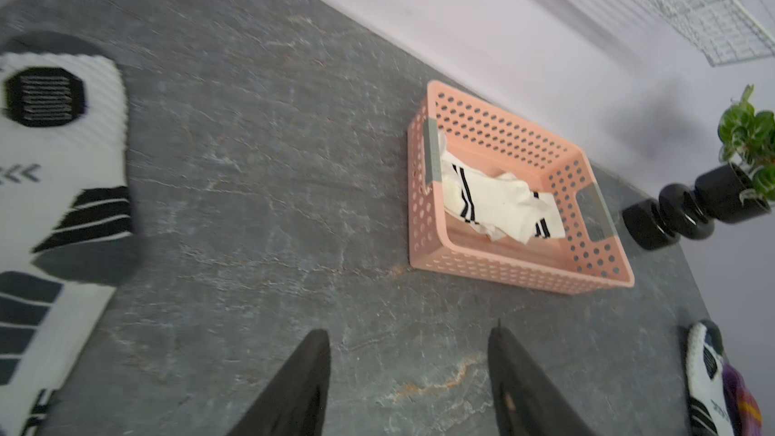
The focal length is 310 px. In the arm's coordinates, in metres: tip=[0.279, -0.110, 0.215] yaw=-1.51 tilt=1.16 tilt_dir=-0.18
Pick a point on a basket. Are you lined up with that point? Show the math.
Basket: pixel (579, 263)
Where the gripper would land if lowered straight down: (275, 386)
Offset right in the image ≈ 0.383 m
Offset up in the image ≈ 0.150 m
Image right, in the arm's axes = (cos(yaw), sin(yaw)) = (cos(-1.51), sin(-1.51)) = (0.061, -0.998)
Image up, in the arm's axes = (-sin(yaw), cos(yaw)) = (0.998, 0.061)
Move = offset right × image right + offset up × image up = 0.383 × (0.061, -0.998) + 0.150 × (0.998, 0.061) = (0.173, -0.373) m
Goal = tip + move = (0.279, -0.110) + (0.173, -0.373) = (0.452, -0.483) m
Distance to move = √(0.173² + (-0.373)²) = 0.411 m
Lined up (within 0.02 m)? 0.411 ≥ 0.02, so no
